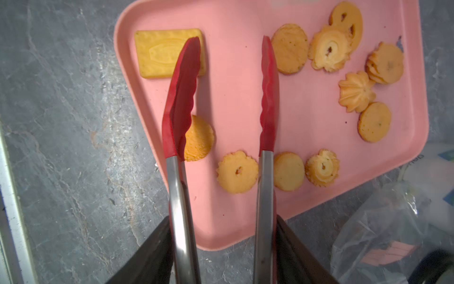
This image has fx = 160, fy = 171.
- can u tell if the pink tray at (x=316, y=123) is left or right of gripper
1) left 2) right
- 2
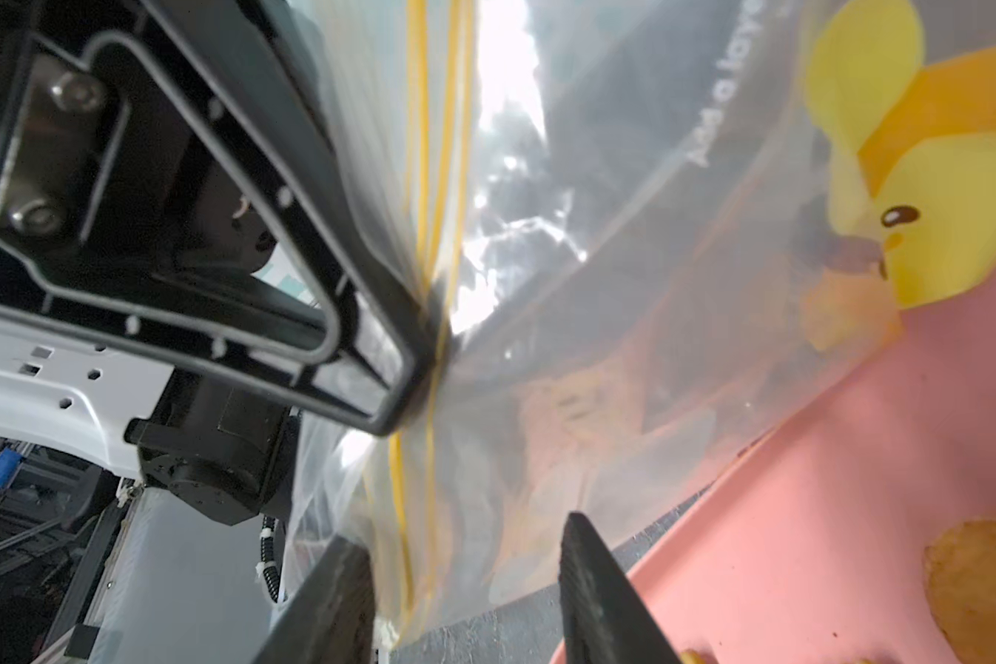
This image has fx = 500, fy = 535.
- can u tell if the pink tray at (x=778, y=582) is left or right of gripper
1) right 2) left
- 1
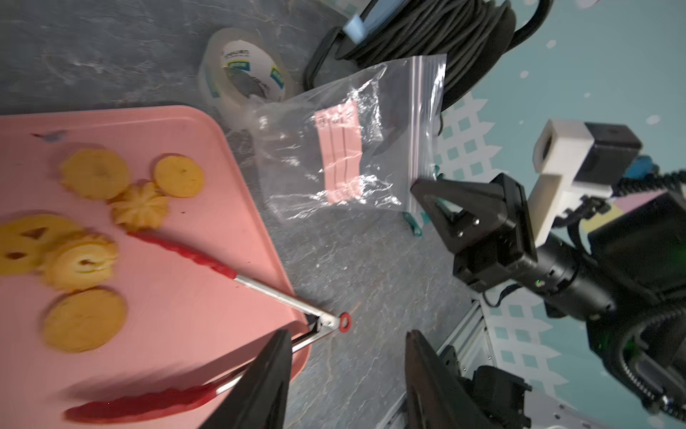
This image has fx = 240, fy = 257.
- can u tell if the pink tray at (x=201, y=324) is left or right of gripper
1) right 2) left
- 2
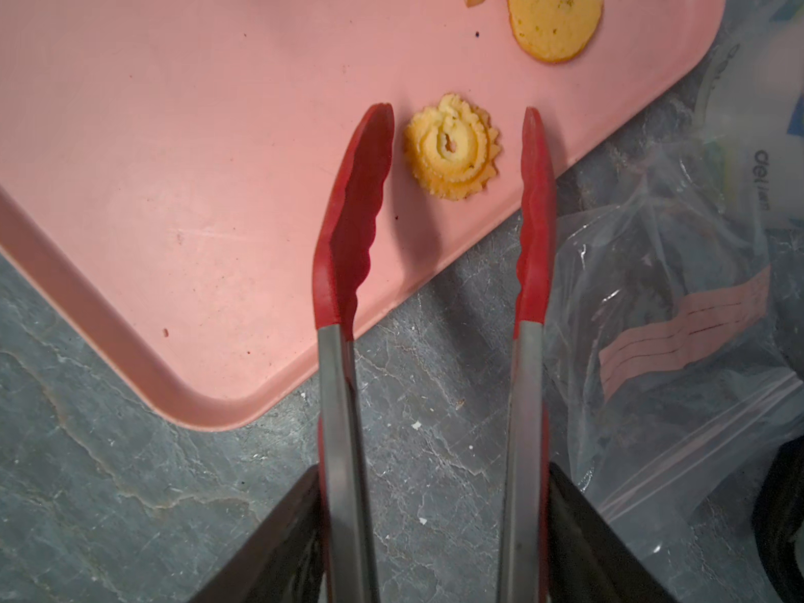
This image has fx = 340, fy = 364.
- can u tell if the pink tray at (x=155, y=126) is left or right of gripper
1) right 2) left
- 2
